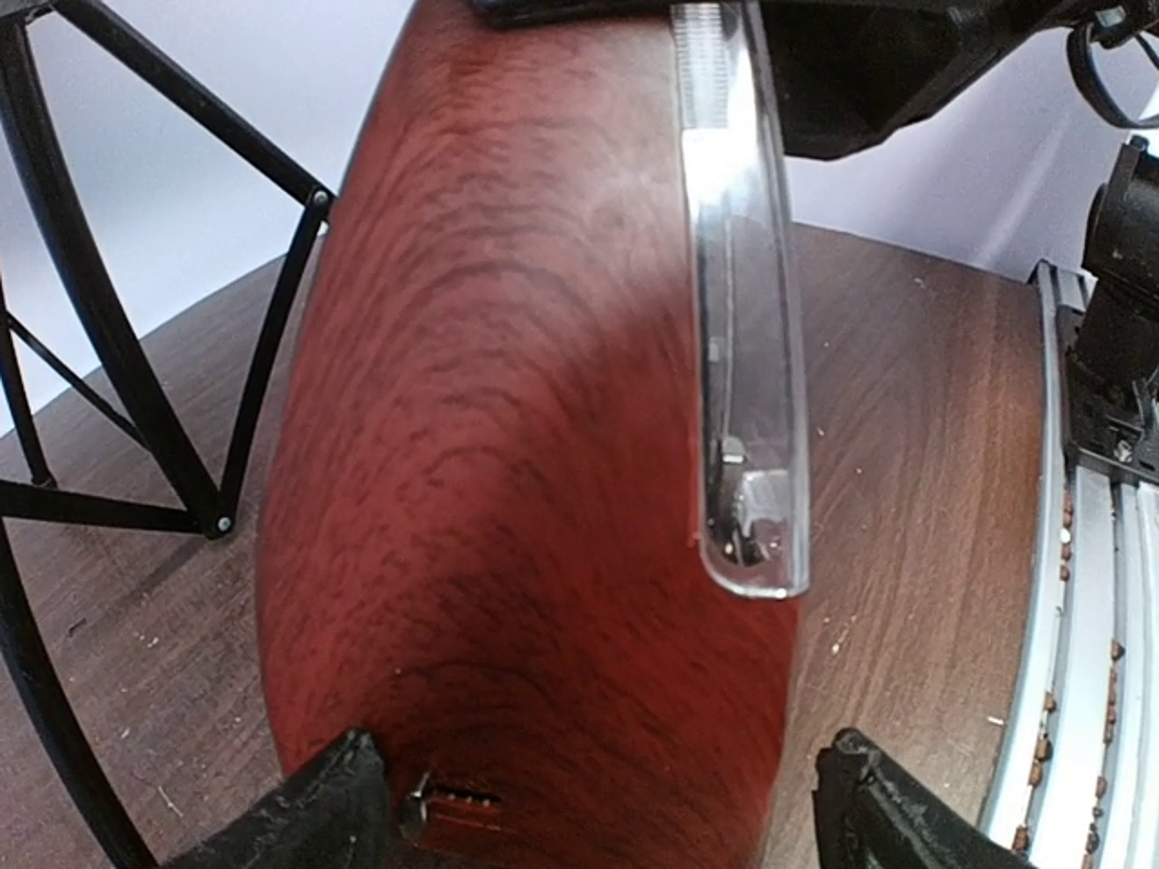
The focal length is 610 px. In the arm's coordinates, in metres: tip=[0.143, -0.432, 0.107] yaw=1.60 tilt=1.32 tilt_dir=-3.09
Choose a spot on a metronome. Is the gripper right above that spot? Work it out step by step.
Metronome: pixel (526, 453)
Spot straight below the gripper: (601, 768)
Gap right in the image ≈ -0.008 m
Gap up in the image ≈ 0.023 m
Image right, in the arm's axes = (cos(yaw), sin(yaw)) = (cos(1.60), sin(1.60)) = (-0.029, 1.000)
Image up, in the arm's axes = (-sin(yaw), cos(yaw)) = (-1.000, -0.029)
Move = gap right × image right + gap up × image up = -0.008 × (-0.029, 1.000) + 0.023 × (-1.000, -0.029) = (-0.023, -0.009) m
Goal = tip + move = (0.143, -0.432) + (-0.023, -0.009) = (0.120, -0.441) m
Distance to move = √((-0.023)² + (-0.009)²) = 0.025 m
Lined up (within 0.02 m)? 0.025 ≥ 0.02, so no
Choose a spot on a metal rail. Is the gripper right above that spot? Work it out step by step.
Metal rail: pixel (1087, 598)
Spot straight below the gripper: (601, 768)
Gap right in the image ≈ 0.206 m
Gap up in the image ≈ 0.080 m
Image right, in the arm's axes = (cos(yaw), sin(yaw)) = (cos(1.60), sin(1.60)) = (-0.029, 1.000)
Image up, in the arm's axes = (-sin(yaw), cos(yaw)) = (-1.000, -0.029)
Move = gap right × image right + gap up × image up = 0.206 × (-0.029, 1.000) + 0.080 × (-1.000, -0.029) = (-0.086, 0.204) m
Goal = tip + move = (0.143, -0.432) + (-0.086, 0.204) = (0.057, -0.228) m
Distance to move = √((-0.086)² + 0.204²) = 0.221 m
Lined up (within 0.02 m)? 0.221 ≥ 0.02, so no
